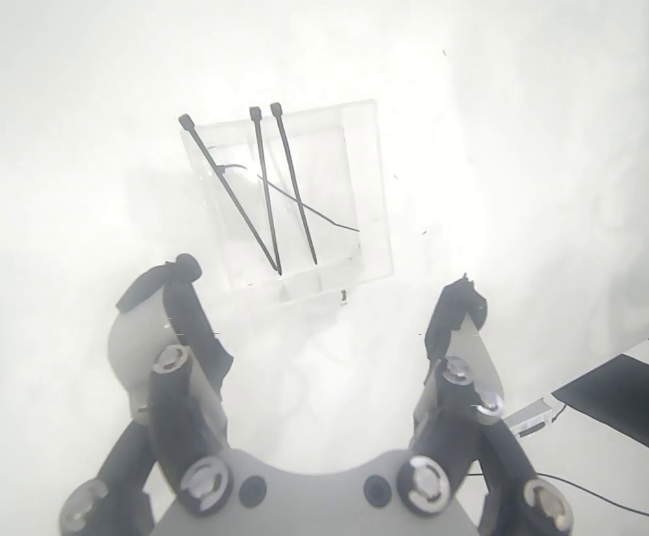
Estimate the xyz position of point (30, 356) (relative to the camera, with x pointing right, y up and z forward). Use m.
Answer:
(-0.178, -0.054, 0.171)

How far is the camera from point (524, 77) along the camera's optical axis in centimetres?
21.1

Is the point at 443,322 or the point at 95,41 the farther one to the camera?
the point at 95,41

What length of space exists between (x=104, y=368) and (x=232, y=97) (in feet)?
0.609

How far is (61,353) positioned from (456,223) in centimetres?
28.3

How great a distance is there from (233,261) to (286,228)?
0.136ft

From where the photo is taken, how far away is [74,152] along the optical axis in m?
0.155

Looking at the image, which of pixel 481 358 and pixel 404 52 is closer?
pixel 481 358

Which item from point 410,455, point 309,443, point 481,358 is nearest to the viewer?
point 410,455

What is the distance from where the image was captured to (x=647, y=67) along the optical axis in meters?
0.235

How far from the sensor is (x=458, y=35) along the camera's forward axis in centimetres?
19.2

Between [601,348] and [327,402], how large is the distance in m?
0.311

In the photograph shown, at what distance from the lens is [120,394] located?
0.190 m

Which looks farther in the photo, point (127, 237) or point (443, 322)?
point (127, 237)

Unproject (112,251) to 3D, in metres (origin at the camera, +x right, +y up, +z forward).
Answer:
(-0.125, 0.009, 0.170)

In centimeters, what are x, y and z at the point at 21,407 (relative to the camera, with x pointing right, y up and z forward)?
(-19.1, -8.8, 17.5)

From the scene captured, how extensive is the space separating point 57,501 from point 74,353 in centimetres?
11.9

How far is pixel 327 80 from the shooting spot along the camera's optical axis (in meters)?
0.179

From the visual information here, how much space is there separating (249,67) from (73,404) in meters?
0.236

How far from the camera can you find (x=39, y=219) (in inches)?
6.20

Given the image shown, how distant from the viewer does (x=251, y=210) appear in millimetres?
184

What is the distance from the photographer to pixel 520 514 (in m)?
0.063

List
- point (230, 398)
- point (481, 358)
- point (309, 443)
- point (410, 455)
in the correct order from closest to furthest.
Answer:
point (410, 455) → point (481, 358) → point (230, 398) → point (309, 443)
